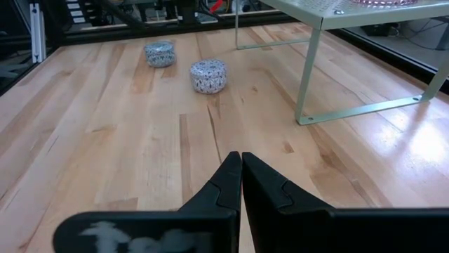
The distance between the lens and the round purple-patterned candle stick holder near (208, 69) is 14 in.
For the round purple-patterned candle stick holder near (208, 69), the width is 2 in.
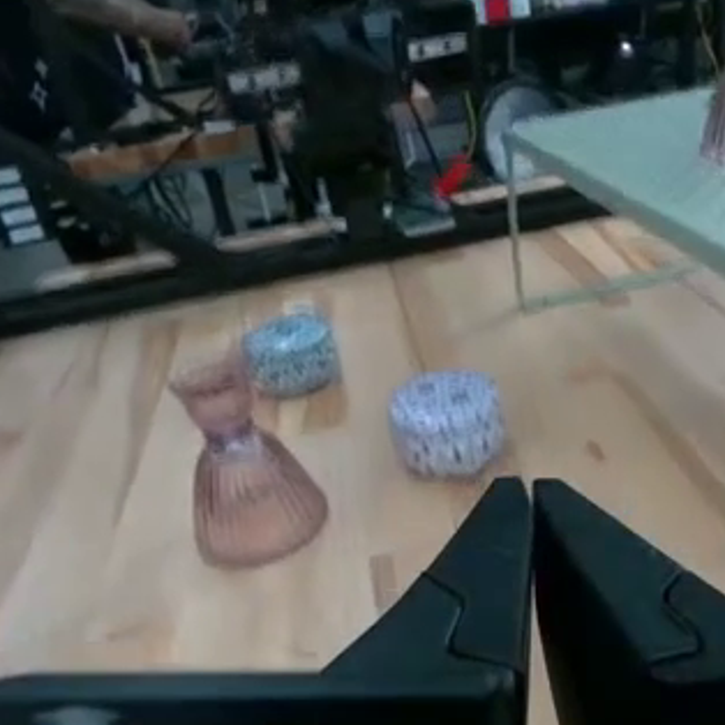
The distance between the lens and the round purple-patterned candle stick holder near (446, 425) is 15 in.
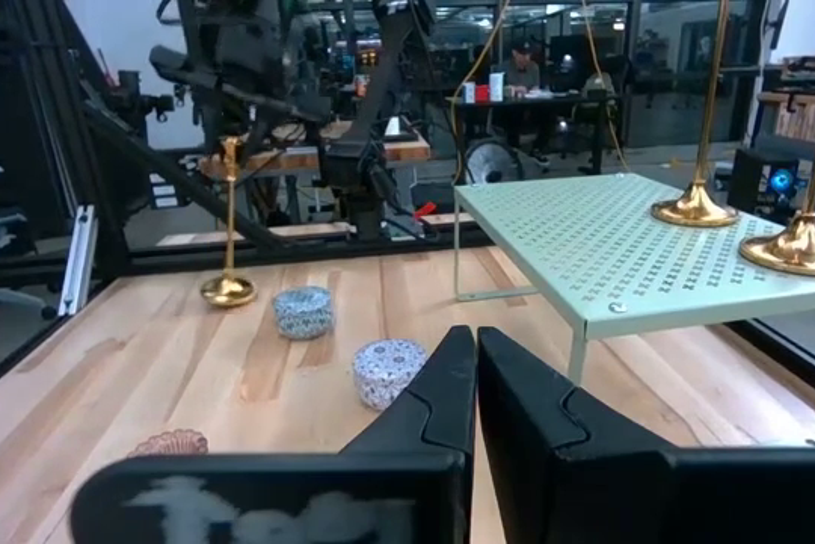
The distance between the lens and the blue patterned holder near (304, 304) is 20 in.
